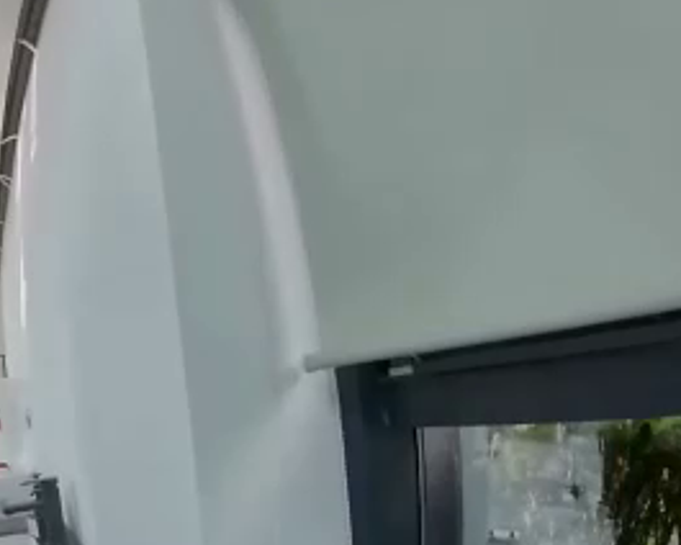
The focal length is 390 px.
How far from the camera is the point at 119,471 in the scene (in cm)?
45.5

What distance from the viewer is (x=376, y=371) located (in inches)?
20.70

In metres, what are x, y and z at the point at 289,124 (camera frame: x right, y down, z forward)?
(-0.060, -0.204, 0.558)

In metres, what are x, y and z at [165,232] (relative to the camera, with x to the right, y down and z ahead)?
(-0.180, -0.050, 0.397)

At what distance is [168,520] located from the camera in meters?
0.348

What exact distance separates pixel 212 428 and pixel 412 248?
275mm

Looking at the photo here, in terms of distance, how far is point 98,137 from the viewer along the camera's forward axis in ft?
1.951

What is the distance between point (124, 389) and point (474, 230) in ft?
1.494

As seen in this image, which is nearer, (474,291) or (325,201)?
(474,291)

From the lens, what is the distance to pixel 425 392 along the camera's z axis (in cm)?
48.4

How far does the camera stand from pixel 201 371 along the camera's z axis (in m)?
0.368

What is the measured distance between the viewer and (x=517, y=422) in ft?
1.347

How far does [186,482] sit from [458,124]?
0.444m

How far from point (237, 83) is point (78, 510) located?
915 mm

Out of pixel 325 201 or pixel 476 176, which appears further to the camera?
pixel 325 201

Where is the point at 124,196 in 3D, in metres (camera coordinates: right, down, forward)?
(-0.282, -0.120, 0.493)

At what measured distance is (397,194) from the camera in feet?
1.466

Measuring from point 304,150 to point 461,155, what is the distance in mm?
212

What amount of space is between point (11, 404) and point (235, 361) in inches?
59.22

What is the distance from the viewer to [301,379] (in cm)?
47.0

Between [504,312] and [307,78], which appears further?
[307,78]
